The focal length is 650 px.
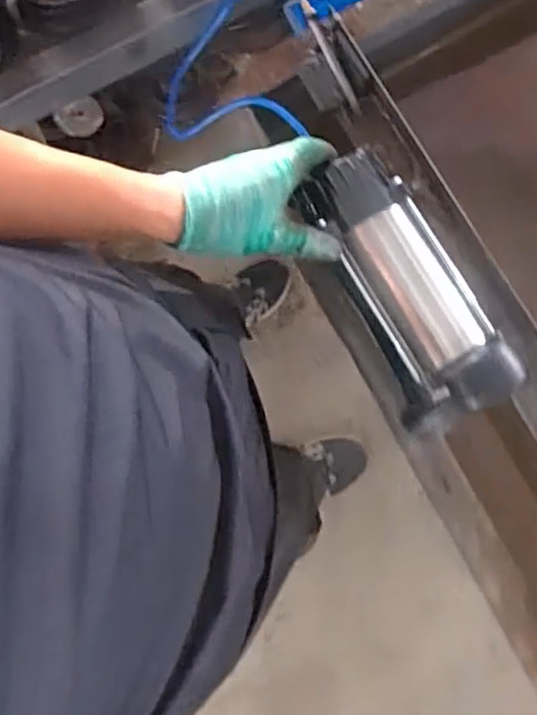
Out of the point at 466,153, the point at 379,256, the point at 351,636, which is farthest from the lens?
the point at 351,636

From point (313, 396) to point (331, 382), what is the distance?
0.049 meters

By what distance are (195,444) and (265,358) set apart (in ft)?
3.452

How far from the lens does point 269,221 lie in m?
0.496

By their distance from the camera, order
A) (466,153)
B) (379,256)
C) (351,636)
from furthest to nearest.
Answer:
(351,636)
(466,153)
(379,256)

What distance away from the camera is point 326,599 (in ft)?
4.587

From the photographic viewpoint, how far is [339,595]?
4.589 feet

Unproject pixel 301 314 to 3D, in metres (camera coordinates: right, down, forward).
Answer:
(0.079, -0.105, 1.432)

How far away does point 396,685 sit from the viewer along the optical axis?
134.9cm

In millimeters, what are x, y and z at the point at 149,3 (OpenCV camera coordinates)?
(-126, -370, 639)

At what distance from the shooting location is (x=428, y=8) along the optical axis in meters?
0.604

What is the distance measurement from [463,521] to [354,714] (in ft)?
2.865

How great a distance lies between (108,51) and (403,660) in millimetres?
1187

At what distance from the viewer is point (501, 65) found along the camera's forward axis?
3.389 feet

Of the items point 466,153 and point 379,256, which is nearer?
point 379,256

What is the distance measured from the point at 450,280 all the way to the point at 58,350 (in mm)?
316

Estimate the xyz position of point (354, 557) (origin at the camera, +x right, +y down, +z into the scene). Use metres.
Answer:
(0.185, 0.366, 1.408)

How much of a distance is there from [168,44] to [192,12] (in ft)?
0.158

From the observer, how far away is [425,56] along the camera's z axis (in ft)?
2.312

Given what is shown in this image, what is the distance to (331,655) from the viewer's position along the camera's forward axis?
54.13 inches

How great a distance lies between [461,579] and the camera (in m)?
1.384

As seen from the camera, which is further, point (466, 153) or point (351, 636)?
point (351, 636)
